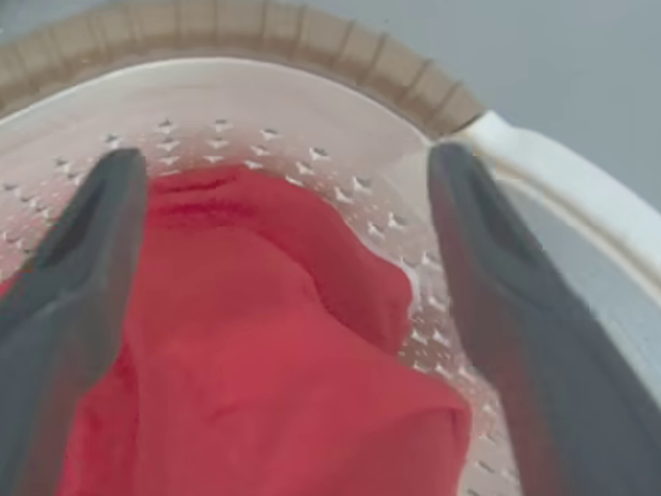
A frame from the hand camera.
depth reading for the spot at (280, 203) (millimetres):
182
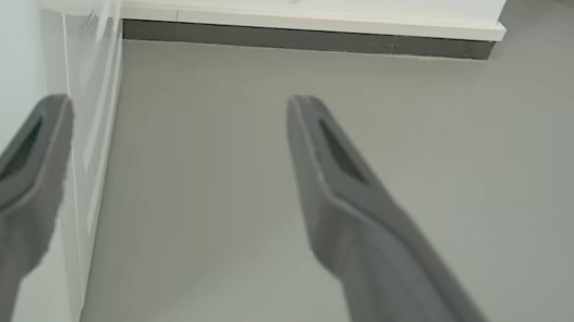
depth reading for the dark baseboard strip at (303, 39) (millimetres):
1004
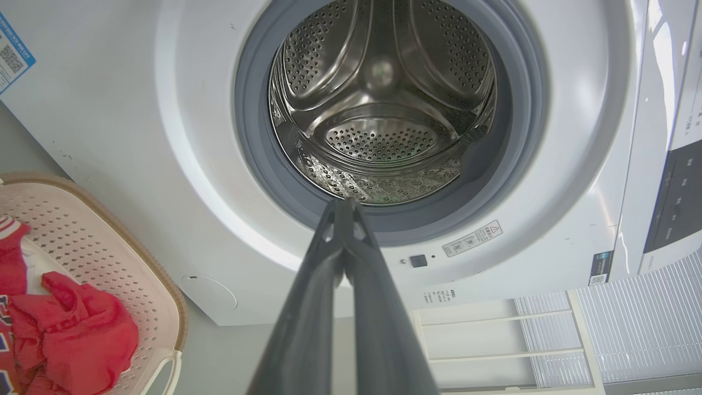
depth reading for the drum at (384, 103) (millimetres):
679
